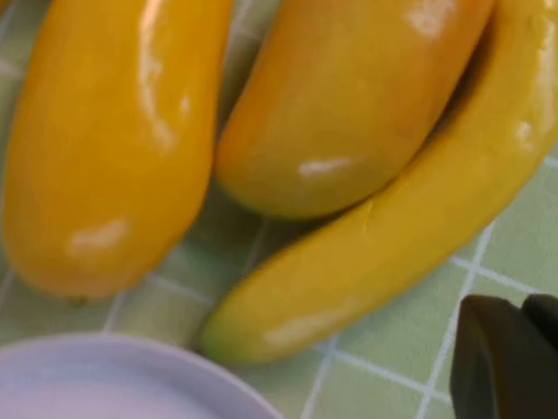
* **estimated depth of the spot at (242, 220) (cm):** 25.6
* **larger camera distance the spot at (419, 92) or the spot at (544, 235):** spot at (544, 235)
* **the spot at (497, 236) depth from viewpoint (cm):** 25.8
* **the spot at (545, 272) distance from lens (cm):** 25.8
* **depth of the spot at (548, 2) (cm):** 22.6
* **camera depth of the spot at (476, 387) (cm):** 10.2
